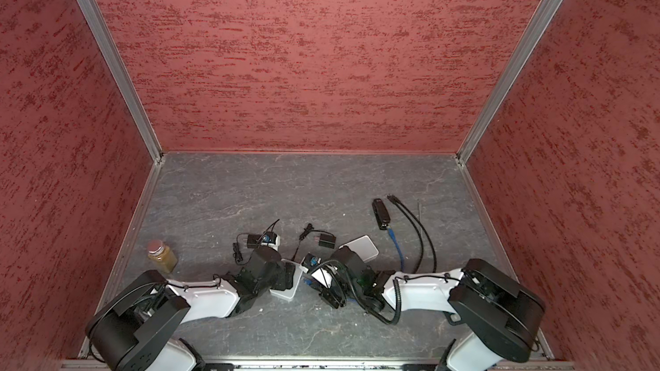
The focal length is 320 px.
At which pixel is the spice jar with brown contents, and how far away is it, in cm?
(163, 256), 86.6 cm
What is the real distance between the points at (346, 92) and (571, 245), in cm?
73.5
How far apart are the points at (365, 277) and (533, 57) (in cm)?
81.0
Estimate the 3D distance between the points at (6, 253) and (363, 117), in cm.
102.0
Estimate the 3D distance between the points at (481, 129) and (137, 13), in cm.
117.3
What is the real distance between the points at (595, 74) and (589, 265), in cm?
43.8
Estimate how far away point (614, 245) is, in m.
0.683
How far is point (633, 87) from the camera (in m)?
0.648
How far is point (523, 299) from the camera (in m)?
0.480
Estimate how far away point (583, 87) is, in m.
0.763
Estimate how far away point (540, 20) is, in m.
0.868
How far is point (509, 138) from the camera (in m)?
1.029
